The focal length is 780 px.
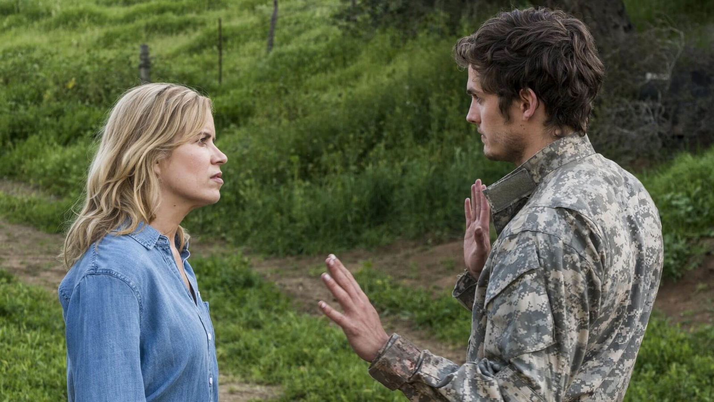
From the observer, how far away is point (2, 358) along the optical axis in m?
5.46

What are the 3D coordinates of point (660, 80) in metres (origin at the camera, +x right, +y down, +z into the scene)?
(3.73, -1.47, 9.64)

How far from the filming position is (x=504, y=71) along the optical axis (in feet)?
7.40

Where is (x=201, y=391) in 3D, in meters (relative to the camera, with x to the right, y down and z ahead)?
(-0.46, 0.56, 2.30)

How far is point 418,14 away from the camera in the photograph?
545 inches

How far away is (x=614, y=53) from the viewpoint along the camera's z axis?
9.88 meters

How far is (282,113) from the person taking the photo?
39.8 ft

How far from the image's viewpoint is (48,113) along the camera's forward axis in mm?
13953

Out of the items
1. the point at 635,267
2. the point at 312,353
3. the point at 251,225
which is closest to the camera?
the point at 635,267

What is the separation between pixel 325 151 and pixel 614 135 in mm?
3684

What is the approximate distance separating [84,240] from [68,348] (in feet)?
0.97

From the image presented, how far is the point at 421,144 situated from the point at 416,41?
3443mm

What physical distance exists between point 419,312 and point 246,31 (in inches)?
525

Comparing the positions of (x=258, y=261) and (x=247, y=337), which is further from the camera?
(x=258, y=261)

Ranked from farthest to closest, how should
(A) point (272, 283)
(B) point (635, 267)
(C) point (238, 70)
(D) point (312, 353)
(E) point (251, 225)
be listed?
(C) point (238, 70)
(E) point (251, 225)
(A) point (272, 283)
(D) point (312, 353)
(B) point (635, 267)

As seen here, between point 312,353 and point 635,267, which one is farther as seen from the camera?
point 312,353

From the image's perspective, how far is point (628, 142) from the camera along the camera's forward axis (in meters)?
9.39

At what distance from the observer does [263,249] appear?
370 inches

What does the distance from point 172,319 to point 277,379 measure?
3.74 meters

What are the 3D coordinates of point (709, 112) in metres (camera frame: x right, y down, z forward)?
(4.14, -1.04, 9.23)

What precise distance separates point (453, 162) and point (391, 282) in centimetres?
240

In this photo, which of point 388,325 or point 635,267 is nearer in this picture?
point 635,267

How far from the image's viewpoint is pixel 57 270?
325 inches
